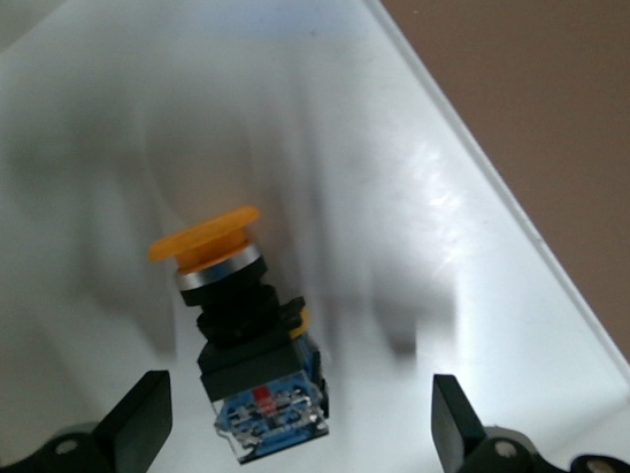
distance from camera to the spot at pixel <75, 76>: 16 cm
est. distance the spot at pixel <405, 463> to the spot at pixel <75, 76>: 20 cm
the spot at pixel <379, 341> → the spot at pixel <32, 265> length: 14 cm
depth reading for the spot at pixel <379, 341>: 17 cm
